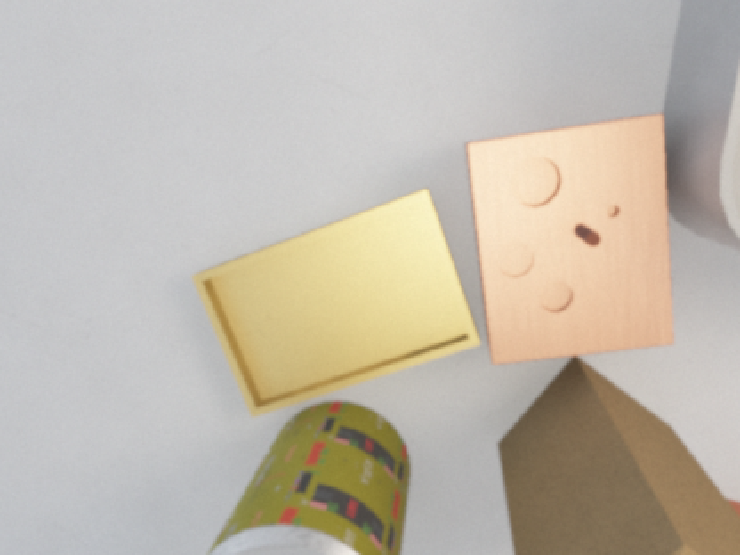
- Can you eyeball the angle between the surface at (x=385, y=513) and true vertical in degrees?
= 0
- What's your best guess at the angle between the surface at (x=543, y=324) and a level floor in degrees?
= 0
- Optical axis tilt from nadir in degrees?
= 12
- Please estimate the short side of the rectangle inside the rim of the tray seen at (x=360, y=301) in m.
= 0.061
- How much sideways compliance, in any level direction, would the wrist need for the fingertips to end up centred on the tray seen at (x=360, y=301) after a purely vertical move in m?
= 0.042
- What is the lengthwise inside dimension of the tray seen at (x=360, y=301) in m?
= 0.100
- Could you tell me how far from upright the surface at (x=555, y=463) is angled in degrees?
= 0
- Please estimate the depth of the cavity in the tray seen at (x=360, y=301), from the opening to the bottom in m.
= 0.011
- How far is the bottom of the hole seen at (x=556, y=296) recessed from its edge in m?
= 0.005
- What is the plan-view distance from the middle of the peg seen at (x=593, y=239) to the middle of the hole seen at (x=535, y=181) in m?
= 0.025
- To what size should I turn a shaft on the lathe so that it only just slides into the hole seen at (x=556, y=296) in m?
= 0.012
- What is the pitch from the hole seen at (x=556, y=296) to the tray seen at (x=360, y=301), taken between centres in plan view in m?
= 0.090
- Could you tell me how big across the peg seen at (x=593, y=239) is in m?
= 0.005
